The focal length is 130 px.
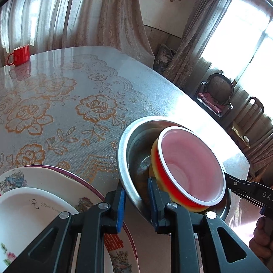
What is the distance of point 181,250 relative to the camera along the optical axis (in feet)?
0.124

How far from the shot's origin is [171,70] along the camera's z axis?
6.872 ft

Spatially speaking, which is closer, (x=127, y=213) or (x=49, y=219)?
(x=49, y=219)

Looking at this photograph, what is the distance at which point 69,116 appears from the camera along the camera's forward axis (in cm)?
21.9

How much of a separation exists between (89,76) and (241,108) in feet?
6.830

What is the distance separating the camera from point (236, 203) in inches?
7.64

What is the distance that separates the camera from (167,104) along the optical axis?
1.133ft

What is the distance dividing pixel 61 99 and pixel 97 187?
0.211 m

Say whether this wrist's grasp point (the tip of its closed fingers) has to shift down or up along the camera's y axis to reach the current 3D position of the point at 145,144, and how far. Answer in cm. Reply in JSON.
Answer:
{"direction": "up", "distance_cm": 3.4}

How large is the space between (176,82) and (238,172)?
2363 millimetres

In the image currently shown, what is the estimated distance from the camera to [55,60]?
387 mm

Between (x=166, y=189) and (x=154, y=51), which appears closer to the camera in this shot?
(x=166, y=189)

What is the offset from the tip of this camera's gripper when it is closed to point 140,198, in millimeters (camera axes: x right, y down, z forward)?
(3, 6, -30)

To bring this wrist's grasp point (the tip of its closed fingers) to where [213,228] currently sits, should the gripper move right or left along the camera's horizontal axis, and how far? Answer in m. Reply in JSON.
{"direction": "right", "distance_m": 0.043}

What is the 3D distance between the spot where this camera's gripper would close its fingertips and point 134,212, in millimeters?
57

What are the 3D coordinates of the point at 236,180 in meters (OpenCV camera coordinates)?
(0.137, 0.058, 0.130)

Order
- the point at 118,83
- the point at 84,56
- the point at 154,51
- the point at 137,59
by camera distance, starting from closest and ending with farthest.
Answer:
1. the point at 118,83
2. the point at 84,56
3. the point at 137,59
4. the point at 154,51

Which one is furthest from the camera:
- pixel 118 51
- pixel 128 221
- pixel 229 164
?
pixel 118 51

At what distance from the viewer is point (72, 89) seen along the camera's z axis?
0.277 meters

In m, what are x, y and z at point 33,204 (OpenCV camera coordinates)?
(-0.109, 0.068, 0.088)

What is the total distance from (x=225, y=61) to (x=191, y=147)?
7.544 feet

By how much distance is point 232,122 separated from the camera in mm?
1551

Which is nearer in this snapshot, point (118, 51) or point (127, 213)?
point (127, 213)

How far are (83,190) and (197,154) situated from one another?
16.3cm

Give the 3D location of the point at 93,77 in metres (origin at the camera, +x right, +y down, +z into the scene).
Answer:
(-0.125, -0.175, 0.338)

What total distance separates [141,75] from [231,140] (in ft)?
1.263

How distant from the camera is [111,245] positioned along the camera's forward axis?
86 mm
